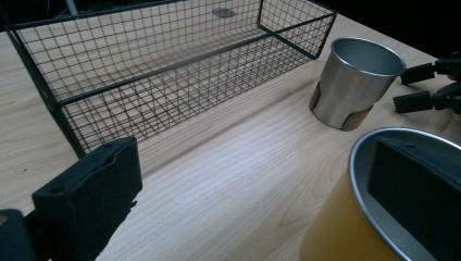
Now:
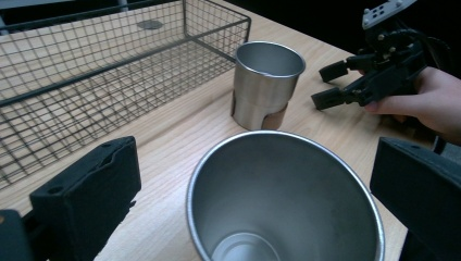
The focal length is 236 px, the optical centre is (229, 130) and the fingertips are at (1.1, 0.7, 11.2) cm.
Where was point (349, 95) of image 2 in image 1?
[443, 100]
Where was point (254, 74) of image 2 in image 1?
[351, 69]
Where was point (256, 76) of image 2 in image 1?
[351, 71]
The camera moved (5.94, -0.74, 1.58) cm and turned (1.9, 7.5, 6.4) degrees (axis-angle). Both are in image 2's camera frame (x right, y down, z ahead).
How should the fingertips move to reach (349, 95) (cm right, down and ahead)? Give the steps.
Same point in image 1: (443, 100)
Lens distortion: small
Without the rotation = (443, 100) rotated by (-1.9, -7.5, -6.4) degrees = (388, 91)
Disparity in x = 388 - 349 = 39 px
Pixels from centre = 388 - 229 = 159 px
Depth = (focal length · move right - pixels from centre · move ahead) / disparity = (236 · 5.94 - 159 · 1.58) / 39 = (1401.84 - 251.22) / 39 = 1150.62 / 39 = 29.5 cm
Right of the camera = (x - centre x) · depth / focal length = (349 - 229) · 29.5 / 236 = 15.0 cm
Down from the camera = (y - centre y) · depth / focal length = (95 - 130) · 29.5 / 236 = -4.4 cm
Offset = (right, down, depth) - fingertips = (15.0, -4.4, 29.5) - (1.1, 0.7, 11.2) = (13.9, -5.1, 18.3) cm
Between the fingers? no
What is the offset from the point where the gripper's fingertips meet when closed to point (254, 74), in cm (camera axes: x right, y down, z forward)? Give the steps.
Same point in image 1: (351, 69)
Lens distortion: small
Without the rotation = (351, 69) rotated by (-1.9, -7.5, -6.4) degrees = (307, 70)
Disparity in x = 307 - 254 = 53 px
Pixels from centre = 307 - 229 = 78 px
Depth = (focal length · move right - pixels from centre · move ahead) / disparity = (236 · 5.94 - 78 · 1.58) / 53 = (1401.84 - 123.24) / 53 = 1278.6 / 53 = 24.1 cm
Right of the camera = (x - centre x) · depth / focal length = (254 - 229) · 24.1 / 236 = 2.6 cm
Down from the camera = (y - centre y) · depth / focal length = (74 - 130) · 24.1 / 236 = -5.7 cm
Offset = (right, down, depth) - fingertips = (2.6, -5.7, 24.1) - (1.1, 0.7, 11.2) = (1.5, -6.4, 12.9) cm
Between the fingers? no
